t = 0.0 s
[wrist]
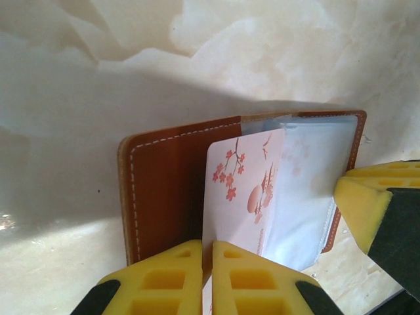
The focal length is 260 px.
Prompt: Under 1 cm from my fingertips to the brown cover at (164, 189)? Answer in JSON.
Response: {"estimate": false}

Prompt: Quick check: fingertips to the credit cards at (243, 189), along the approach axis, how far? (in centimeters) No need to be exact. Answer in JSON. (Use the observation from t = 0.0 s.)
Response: {"estimate_cm": 2}

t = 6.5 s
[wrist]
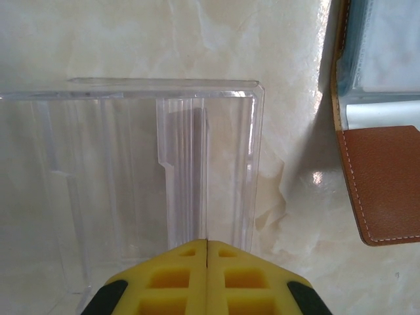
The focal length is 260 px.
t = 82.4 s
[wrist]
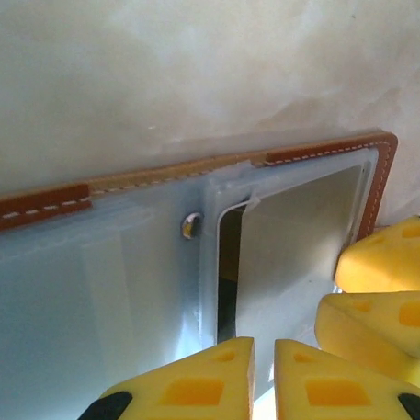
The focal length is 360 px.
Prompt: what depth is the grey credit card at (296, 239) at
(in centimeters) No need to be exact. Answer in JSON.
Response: {"estimate_cm": 11}

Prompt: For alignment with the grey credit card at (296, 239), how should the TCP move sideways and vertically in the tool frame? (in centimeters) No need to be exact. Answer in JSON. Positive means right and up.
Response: {"right_cm": 1, "up_cm": 2}

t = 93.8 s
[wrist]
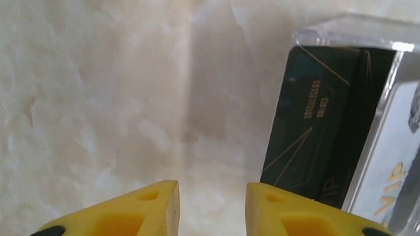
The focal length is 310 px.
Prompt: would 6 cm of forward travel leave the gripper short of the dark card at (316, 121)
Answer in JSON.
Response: {"estimate": false}

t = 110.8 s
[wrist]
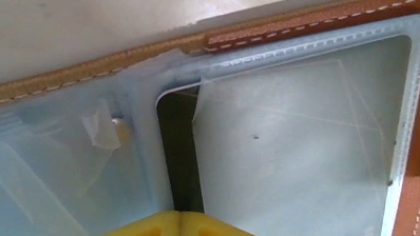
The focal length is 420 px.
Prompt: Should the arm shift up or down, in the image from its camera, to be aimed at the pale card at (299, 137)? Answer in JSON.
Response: {"estimate": "up"}

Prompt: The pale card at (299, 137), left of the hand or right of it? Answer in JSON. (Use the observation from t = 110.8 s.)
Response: {"estimate": "right"}

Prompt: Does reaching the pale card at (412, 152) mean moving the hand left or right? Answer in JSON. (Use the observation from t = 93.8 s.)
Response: {"estimate": "right"}

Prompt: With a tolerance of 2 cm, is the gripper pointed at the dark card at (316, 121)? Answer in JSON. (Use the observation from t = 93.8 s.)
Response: {"estimate": false}

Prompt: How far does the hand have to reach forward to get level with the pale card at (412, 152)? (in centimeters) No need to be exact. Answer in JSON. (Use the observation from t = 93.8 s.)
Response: {"estimate_cm": 3}

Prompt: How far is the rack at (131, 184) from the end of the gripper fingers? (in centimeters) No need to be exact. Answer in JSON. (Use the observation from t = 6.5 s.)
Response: {"estimate_cm": 7}

